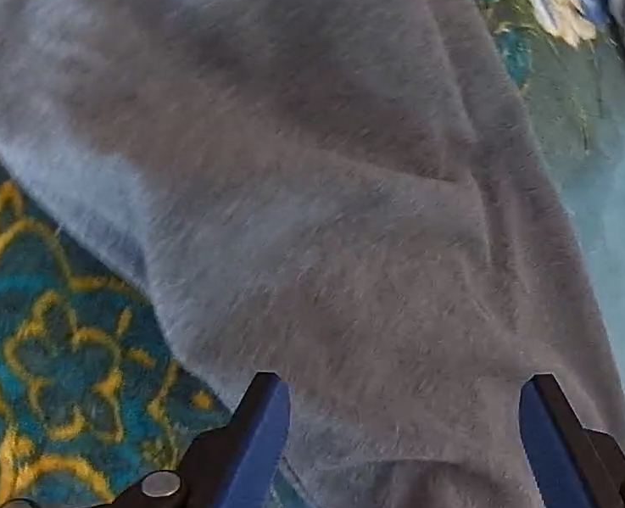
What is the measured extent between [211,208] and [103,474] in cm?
8.9

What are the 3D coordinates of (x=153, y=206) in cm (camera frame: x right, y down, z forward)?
(-4.2, -1.2, 13.5)

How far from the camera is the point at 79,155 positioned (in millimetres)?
124

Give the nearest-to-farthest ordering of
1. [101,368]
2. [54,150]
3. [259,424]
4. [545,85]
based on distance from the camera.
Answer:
[259,424] → [54,150] → [101,368] → [545,85]

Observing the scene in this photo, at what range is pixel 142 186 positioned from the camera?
0.13 meters

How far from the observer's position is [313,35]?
151mm

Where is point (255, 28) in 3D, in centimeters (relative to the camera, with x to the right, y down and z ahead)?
(-1.9, -6.7, 14.7)

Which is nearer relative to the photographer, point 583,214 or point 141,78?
point 141,78

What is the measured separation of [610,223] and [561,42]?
0.464ft

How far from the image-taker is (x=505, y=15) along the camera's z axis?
29.2 cm

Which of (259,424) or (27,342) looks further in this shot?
(27,342)

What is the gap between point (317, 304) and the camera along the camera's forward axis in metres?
0.17

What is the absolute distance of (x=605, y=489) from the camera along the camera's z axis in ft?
0.23

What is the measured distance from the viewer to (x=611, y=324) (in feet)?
1.11

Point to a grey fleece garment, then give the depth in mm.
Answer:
[254, 91], 154 mm

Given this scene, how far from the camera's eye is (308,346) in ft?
0.54

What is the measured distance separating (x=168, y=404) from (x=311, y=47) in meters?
0.12

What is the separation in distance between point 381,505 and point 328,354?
65mm
